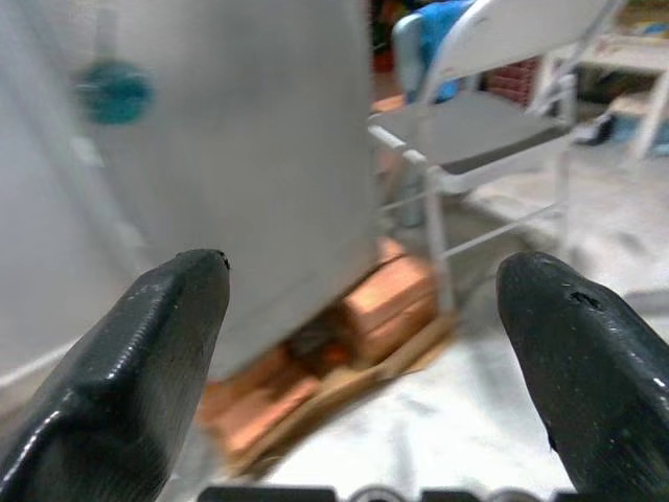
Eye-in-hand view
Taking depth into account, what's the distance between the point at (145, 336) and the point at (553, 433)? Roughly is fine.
About 3 inches.

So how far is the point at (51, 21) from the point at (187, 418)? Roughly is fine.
About 18 inches.

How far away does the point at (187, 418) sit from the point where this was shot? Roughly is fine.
About 3 inches.

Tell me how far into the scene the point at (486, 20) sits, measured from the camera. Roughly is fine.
About 26 inches.

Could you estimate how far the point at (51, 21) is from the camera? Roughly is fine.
About 16 inches.

